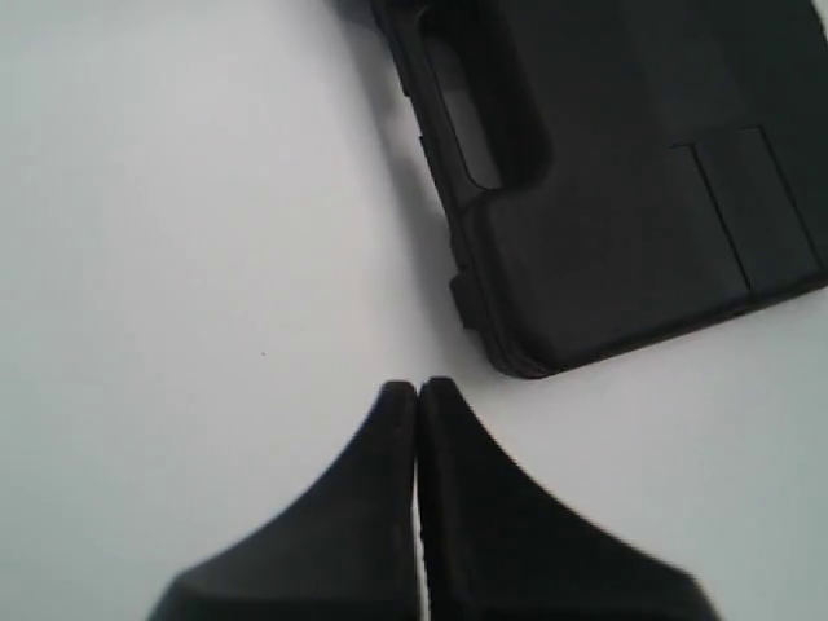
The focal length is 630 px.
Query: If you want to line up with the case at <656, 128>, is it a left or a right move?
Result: right
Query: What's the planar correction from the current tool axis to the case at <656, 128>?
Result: 111mm right; 34mm up
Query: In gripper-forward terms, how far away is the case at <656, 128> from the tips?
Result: 200mm
